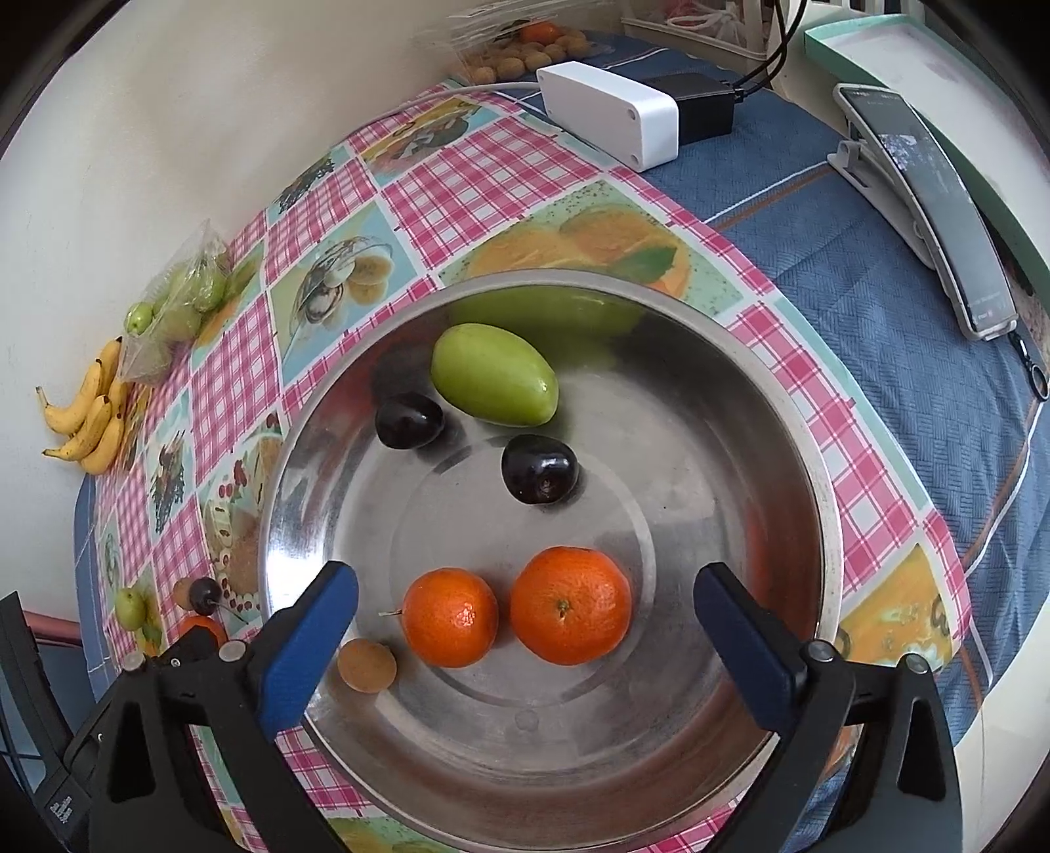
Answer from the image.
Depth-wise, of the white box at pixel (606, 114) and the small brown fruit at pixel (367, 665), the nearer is the small brown fruit.
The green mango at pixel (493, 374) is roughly 0.035 metres across.
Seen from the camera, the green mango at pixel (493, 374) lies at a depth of 0.143 metres.
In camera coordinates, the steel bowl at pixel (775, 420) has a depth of 0.108 metres.
